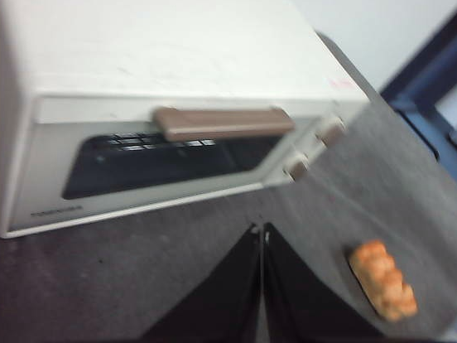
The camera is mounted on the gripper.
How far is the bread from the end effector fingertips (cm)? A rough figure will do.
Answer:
44
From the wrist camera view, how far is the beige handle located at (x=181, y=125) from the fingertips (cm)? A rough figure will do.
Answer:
16
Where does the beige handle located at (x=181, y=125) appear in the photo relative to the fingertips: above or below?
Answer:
above
